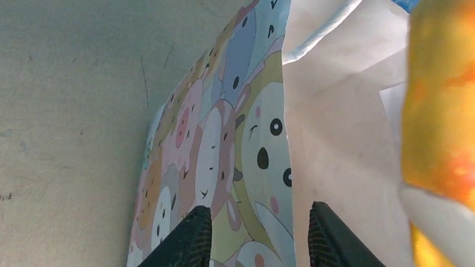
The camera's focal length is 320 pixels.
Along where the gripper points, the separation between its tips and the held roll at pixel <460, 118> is 1.7 cm.
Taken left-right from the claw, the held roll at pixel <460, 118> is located 6.3 cm right.
